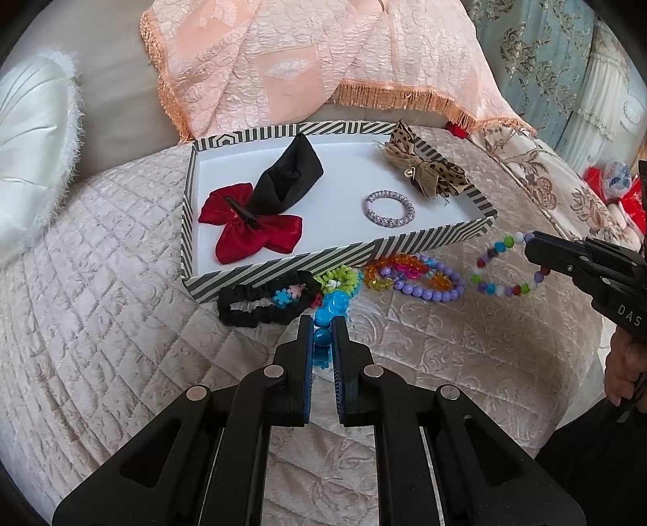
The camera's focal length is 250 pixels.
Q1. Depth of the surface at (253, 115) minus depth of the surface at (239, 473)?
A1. 315 mm.

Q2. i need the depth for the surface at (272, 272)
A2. 175 mm.

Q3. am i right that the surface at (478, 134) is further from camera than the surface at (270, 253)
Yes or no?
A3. Yes.

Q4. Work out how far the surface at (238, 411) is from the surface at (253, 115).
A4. 426 mm.

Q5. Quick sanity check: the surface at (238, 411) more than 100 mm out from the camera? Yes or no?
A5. No.

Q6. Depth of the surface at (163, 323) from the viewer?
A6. 166 mm.

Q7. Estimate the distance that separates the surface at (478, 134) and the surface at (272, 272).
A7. 677 mm.

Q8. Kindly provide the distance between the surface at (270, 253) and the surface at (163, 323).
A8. 109 mm.

